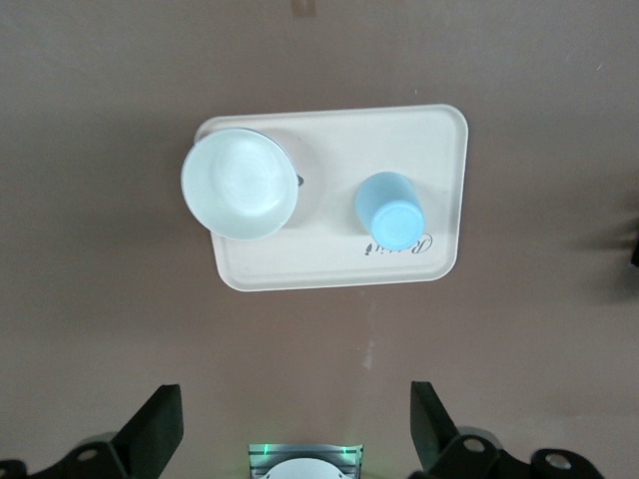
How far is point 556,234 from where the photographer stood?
0.498 meters

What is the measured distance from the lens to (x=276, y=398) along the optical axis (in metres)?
0.598

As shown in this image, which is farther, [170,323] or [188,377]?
[188,377]

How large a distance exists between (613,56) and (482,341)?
385 mm

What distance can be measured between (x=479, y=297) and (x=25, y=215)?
1.941 ft

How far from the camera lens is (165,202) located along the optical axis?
463 mm

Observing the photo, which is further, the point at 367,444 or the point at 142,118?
the point at 367,444

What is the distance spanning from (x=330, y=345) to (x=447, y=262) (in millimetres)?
202

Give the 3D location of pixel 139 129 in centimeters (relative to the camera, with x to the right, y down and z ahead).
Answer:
(-20.4, -12.8, 42.8)

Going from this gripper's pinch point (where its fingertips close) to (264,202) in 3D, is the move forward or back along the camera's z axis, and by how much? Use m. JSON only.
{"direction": "forward", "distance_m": 0.284}

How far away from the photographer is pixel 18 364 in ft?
1.825

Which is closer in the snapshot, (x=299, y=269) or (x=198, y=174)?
(x=198, y=174)

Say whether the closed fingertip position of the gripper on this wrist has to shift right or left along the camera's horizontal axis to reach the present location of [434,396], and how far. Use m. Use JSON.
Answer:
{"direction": "right", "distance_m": 0.050}

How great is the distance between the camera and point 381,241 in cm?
40.3

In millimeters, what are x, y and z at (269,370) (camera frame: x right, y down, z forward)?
(-80, 189, 575)

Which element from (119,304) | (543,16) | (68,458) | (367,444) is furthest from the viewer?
(367,444)

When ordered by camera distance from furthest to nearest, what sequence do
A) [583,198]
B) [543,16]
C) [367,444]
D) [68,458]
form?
[367,444] > [583,198] > [543,16] > [68,458]

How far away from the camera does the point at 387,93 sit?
0.421 meters

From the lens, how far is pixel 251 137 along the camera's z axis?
1.322 ft

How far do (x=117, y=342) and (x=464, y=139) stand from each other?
534 mm

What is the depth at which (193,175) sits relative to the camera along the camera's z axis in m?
0.406

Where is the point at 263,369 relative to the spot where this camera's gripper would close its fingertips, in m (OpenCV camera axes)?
(-0.078, 0.125, 0.409)

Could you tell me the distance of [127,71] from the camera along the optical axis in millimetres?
403

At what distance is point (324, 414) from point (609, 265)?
1.527ft

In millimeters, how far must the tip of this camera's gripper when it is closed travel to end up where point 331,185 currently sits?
326

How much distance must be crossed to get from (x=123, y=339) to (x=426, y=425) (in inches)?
20.89

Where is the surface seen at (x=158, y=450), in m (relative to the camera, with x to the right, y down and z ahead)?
(-0.055, 0.069, 0.129)
